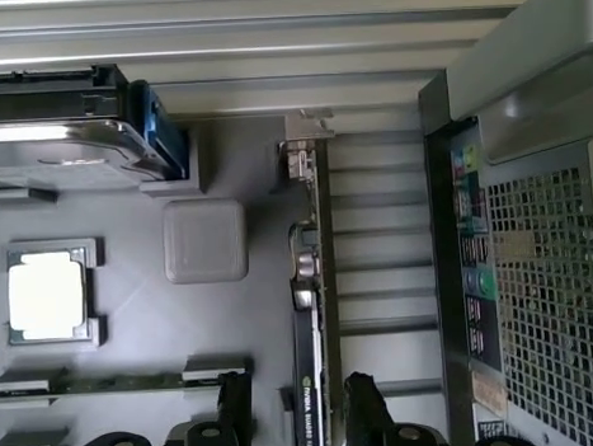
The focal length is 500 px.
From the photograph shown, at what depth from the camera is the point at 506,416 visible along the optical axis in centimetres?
27.2

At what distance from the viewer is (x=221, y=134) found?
31.3 centimetres

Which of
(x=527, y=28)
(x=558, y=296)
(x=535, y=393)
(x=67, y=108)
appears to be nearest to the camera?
(x=67, y=108)

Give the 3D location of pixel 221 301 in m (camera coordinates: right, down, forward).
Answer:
(-0.047, 0.049, 0.309)

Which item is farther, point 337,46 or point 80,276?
point 337,46

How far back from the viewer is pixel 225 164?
31.2cm

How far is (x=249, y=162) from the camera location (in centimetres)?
31.4

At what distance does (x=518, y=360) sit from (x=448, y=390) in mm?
65

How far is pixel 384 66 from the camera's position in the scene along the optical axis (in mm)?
328

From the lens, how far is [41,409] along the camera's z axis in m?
0.29

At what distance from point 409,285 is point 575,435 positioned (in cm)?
12.5

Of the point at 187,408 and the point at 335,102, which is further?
the point at 335,102

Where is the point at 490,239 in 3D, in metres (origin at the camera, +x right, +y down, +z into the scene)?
(0.102, 0.008, 0.272)

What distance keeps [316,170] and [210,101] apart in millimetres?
119

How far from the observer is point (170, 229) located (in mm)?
170

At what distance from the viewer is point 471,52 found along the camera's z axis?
9.61 inches

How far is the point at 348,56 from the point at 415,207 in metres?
0.11

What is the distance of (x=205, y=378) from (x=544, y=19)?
240 millimetres

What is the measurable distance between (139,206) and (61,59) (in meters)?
0.11

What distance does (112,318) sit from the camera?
0.30m

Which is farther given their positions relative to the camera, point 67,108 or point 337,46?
point 337,46

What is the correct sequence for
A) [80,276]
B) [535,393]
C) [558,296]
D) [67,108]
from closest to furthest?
1. [67,108]
2. [558,296]
3. [535,393]
4. [80,276]

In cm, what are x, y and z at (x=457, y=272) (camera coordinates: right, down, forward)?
(9.7, 3.0, 31.0)
